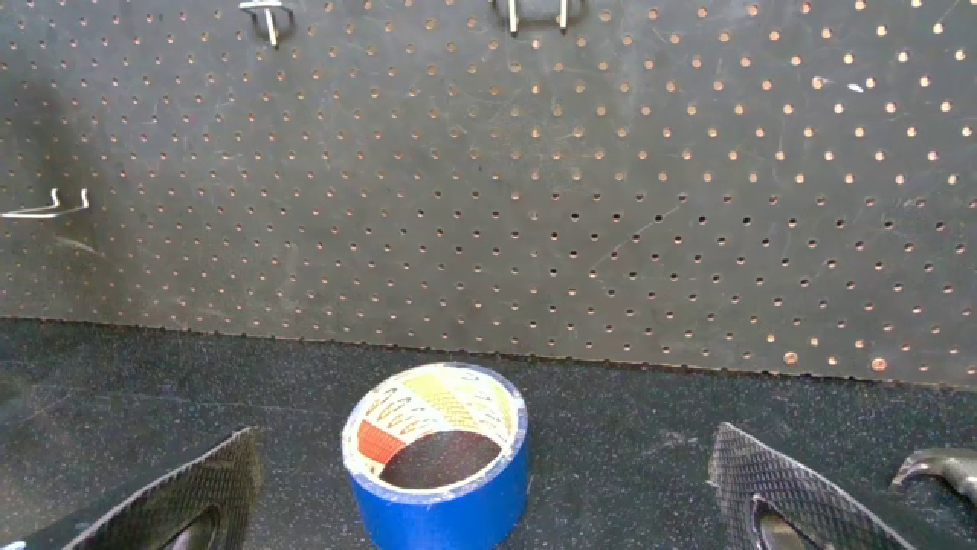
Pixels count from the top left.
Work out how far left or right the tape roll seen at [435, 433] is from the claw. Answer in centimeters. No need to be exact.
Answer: Estimate: 3 cm to the left.
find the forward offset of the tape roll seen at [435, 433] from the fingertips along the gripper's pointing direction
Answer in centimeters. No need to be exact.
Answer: Around 15 cm forward.
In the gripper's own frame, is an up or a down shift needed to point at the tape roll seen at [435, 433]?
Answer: The gripper should go down.
